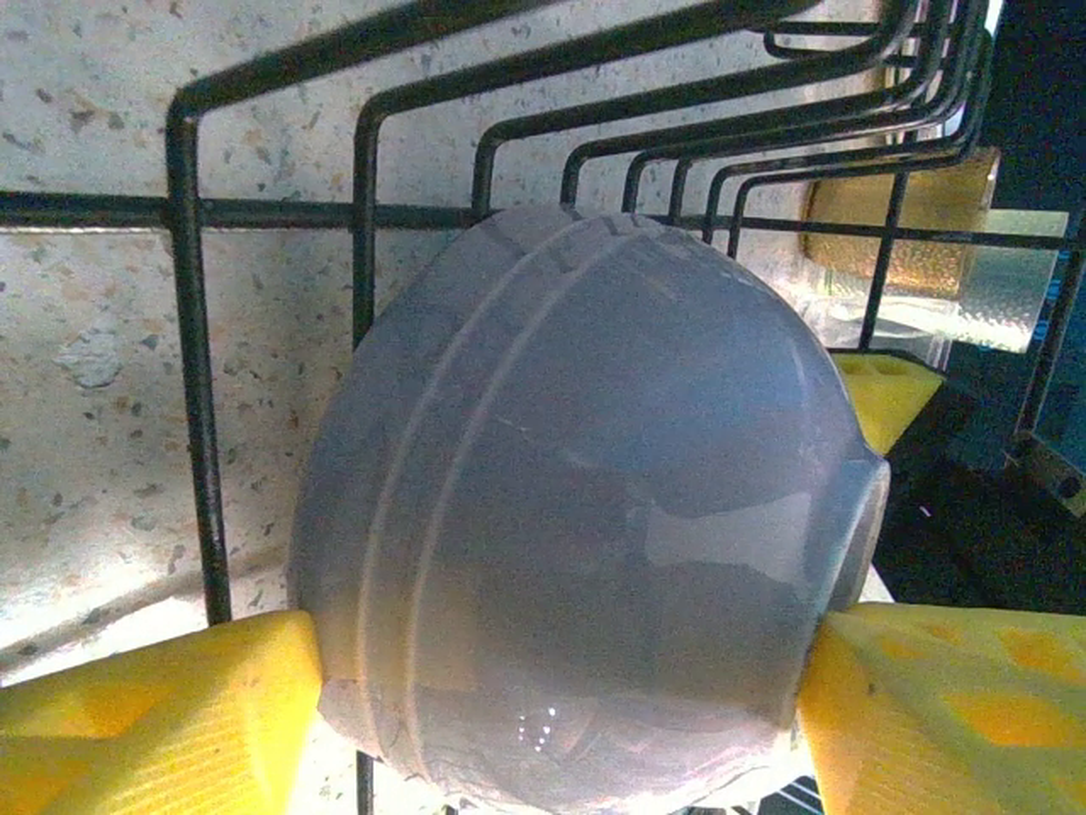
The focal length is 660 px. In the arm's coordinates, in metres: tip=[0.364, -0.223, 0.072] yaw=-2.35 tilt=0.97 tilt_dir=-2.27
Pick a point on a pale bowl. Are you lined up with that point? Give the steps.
Pale bowl: at (576, 510)
Spot straight below the gripper: (552, 649)
Offset right in the image ≈ -0.001 m
Offset up in the image ≈ 0.025 m
Image right, in the arm's axes = (cos(yaw), sin(yaw)) = (cos(-2.35), sin(-2.35)) = (-0.703, -0.711)
Image up, in the arm's axes = (-sin(yaw), cos(yaw)) = (0.711, -0.703)
Move = offset right * image right + offset up * image up = -0.001 * (-0.703, -0.711) + 0.025 * (0.711, -0.703) = (0.018, -0.017) m
Goal = tip + move = (0.364, -0.223) + (0.018, -0.017) = (0.382, -0.240) m
Length of the move = sqrt(0.018^2 + (-0.017)^2) = 0.025 m
Lined up (within 0.02 m)? 0.025 >= 0.02, so no
